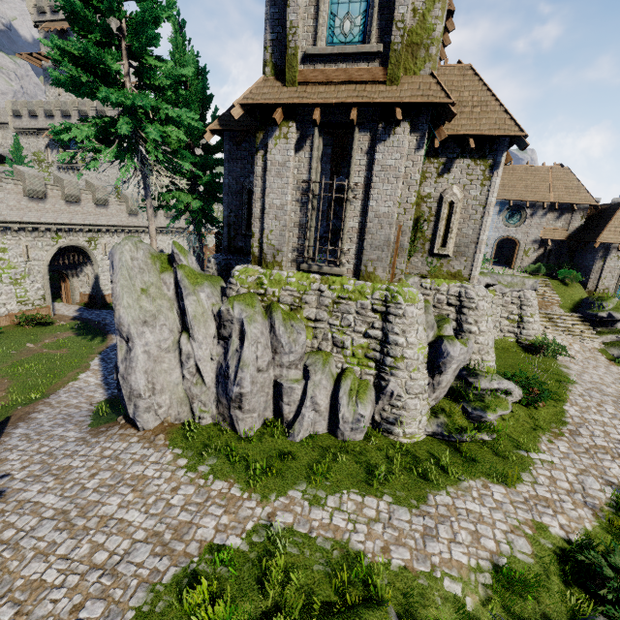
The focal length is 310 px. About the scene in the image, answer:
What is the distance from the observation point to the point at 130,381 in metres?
10.4

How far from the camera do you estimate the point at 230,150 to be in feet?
48.4

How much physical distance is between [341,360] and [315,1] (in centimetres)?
1189

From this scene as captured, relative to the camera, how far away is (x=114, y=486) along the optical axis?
8578mm

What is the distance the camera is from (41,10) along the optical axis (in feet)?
150

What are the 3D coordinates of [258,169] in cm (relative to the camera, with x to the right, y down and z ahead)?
(-194, -527, 1159)

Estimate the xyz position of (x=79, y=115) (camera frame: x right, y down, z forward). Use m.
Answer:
(-31.57, -26.65, 42.53)

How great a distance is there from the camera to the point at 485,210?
12586mm

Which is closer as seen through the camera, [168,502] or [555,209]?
[168,502]

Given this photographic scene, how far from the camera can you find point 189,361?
11.2m

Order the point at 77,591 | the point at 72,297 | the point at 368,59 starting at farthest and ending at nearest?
the point at 72,297
the point at 368,59
the point at 77,591

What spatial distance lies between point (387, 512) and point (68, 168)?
58.4 m

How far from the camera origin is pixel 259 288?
39.5 ft

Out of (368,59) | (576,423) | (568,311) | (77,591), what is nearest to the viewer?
(77,591)

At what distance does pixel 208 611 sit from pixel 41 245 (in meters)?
32.1

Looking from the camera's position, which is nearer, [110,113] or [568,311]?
[568,311]

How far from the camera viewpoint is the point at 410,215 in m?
10.6

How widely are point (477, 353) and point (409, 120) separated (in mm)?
9126

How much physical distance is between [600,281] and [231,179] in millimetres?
28692

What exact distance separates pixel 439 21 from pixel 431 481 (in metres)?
13.8

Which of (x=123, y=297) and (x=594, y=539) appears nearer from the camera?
(x=594, y=539)

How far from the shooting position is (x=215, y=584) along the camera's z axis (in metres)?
5.94

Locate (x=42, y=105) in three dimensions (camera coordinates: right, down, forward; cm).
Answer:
(-3823, -2925, 4425)
